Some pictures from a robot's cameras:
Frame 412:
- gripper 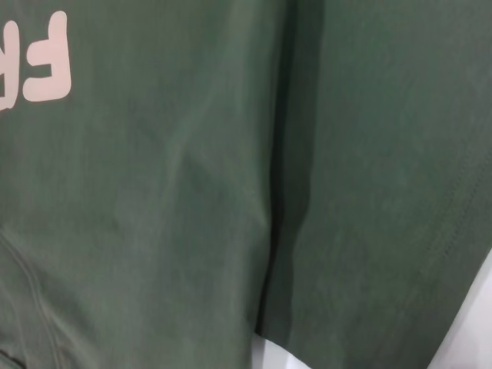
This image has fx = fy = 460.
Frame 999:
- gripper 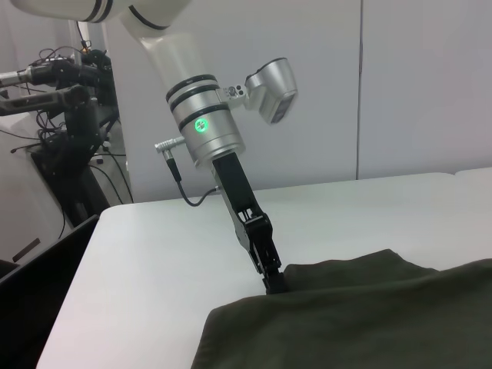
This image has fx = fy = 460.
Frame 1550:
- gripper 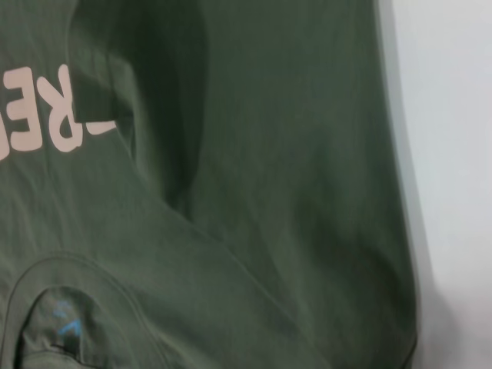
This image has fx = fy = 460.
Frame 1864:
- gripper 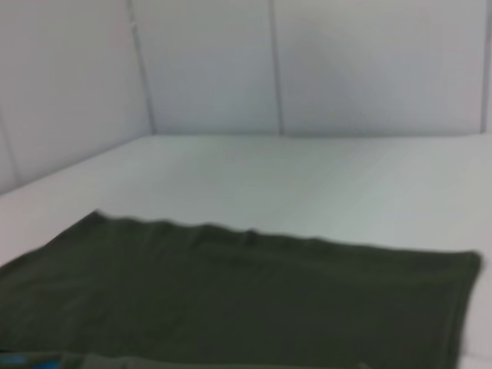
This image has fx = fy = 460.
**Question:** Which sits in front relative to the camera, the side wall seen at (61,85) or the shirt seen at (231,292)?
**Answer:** the shirt

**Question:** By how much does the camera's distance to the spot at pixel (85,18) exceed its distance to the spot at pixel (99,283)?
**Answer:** approximately 501 millimetres

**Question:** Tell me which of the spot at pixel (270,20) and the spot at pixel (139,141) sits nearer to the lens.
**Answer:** the spot at pixel (270,20)

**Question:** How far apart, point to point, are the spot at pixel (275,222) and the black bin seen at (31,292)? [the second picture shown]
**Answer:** approximately 333 millimetres

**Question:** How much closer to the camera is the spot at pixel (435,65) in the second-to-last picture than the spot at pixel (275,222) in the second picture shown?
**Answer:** 491 millimetres

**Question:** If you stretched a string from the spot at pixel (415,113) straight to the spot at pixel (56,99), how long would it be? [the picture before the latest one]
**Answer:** approximately 215 millimetres

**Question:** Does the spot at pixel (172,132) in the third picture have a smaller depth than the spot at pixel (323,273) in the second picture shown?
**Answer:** yes

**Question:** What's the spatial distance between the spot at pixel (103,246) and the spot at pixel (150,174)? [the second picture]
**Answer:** approximately 207 millimetres

